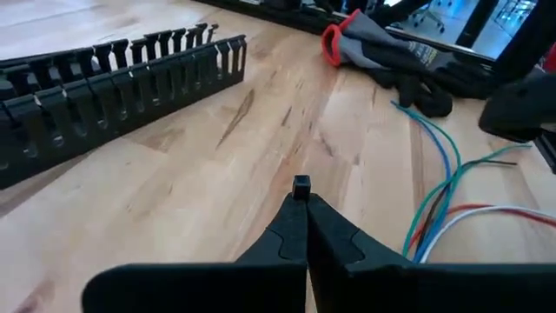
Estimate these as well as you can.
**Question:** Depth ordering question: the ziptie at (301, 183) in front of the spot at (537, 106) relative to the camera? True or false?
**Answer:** true

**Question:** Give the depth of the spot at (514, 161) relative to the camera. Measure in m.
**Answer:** It's about 0.277 m away.

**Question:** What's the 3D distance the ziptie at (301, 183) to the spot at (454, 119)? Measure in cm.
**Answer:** They're about 29.5 cm apart.

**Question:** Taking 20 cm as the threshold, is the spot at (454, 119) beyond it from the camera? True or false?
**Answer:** true

